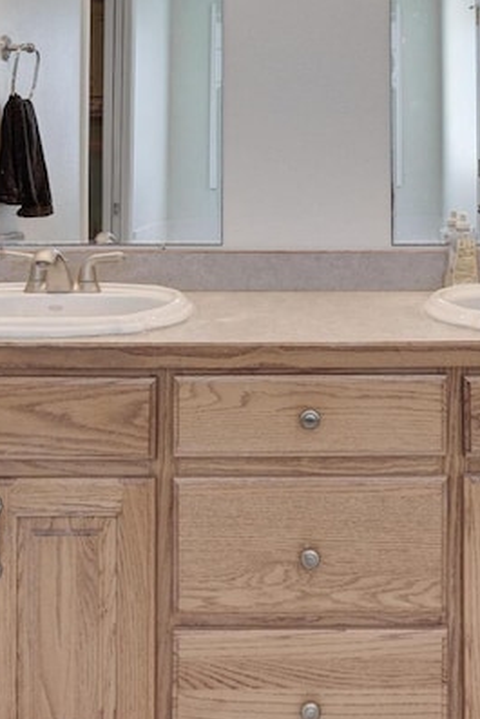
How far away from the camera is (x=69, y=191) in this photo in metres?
2.22

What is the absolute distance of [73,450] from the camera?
1731mm

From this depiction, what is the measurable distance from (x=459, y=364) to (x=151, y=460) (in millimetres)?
527

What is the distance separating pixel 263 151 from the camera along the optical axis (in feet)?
7.20

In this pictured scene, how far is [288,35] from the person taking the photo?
7.04 ft

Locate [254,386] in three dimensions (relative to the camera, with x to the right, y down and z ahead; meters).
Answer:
(0.03, 0.04, 1.69)

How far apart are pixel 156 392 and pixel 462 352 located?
0.51 m

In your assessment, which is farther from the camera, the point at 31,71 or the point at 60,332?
the point at 31,71

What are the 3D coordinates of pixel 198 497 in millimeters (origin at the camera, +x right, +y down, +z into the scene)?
(-64, 214, 1727)

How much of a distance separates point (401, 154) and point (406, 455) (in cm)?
77

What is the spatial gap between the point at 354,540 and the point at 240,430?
0.85ft

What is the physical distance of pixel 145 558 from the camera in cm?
175

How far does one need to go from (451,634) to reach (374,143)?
1013 mm

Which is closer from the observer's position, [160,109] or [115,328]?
[115,328]

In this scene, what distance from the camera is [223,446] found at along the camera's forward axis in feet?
5.62

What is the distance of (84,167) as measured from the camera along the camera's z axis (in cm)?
221

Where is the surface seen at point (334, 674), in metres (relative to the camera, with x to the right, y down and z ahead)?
(0.16, 0.50, 1.76)

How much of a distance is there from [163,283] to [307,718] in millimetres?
914

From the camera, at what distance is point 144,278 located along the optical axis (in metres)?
2.23

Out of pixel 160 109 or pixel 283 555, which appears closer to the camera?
pixel 283 555

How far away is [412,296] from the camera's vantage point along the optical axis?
214cm
